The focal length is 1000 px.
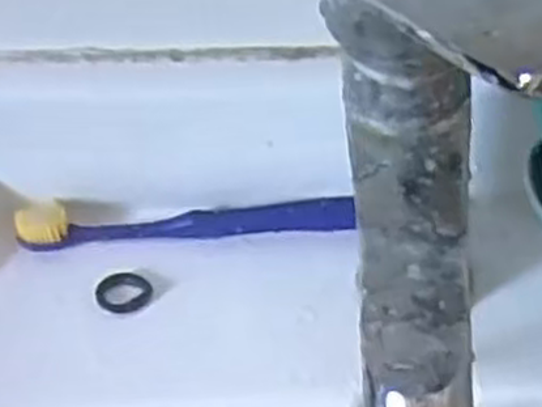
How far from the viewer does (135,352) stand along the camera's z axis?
1.399ft

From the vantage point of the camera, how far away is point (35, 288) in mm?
438

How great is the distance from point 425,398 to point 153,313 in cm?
19.7

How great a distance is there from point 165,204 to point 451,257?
0.639 feet

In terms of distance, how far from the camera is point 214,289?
43.2cm

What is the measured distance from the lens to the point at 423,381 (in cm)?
25.5

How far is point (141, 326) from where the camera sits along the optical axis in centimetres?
42.9

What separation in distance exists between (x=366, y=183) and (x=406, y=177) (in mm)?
12

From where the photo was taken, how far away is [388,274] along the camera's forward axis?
10.88 inches

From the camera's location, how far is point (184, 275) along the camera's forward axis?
43.5 cm

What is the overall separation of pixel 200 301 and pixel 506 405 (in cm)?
13.5

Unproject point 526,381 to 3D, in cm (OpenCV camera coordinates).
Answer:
(10.5, 7.3, 39.9)

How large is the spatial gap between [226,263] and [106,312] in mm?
52

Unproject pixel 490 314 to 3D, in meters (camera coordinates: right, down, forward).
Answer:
(0.092, 0.047, 0.414)

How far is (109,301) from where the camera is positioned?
0.429 meters

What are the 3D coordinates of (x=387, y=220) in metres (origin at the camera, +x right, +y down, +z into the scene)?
(0.033, 0.005, 0.286)

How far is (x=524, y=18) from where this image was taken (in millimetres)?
224
